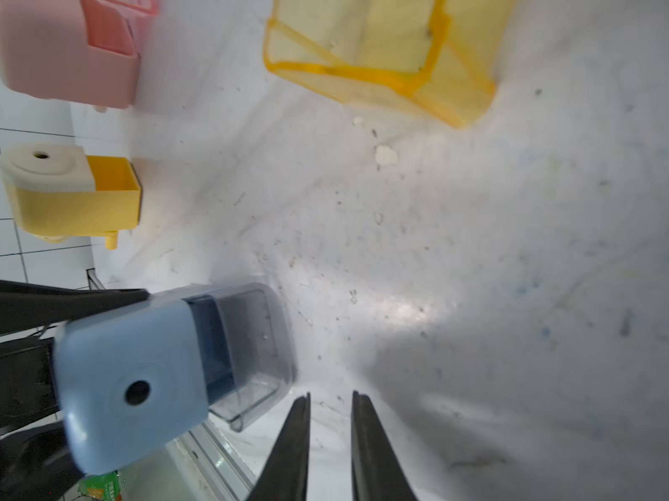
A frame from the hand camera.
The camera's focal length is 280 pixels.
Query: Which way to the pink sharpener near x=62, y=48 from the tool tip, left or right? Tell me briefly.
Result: Should be left.
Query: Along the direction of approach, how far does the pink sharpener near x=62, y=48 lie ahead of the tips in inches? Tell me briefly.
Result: About 6.5 in, forward only.
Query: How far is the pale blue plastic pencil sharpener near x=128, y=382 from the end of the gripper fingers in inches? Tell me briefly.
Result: 3.2 in in a straight line.
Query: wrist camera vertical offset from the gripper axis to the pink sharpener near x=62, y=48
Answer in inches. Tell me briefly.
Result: Go 4.6 in up.
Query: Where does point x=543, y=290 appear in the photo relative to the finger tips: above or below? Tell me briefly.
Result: In the photo, point x=543, y=290 is above the finger tips.
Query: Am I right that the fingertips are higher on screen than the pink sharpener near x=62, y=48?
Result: No.
